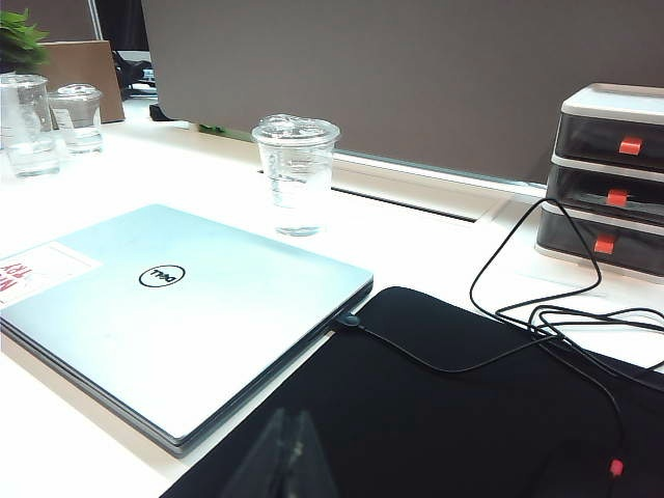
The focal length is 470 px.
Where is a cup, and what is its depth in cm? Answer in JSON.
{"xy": [299, 177], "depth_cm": 50.1}
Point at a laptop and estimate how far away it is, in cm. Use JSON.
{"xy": [177, 301], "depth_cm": 39.4}
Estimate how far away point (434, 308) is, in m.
0.404
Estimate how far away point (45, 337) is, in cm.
35.4
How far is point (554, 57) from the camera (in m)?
0.574
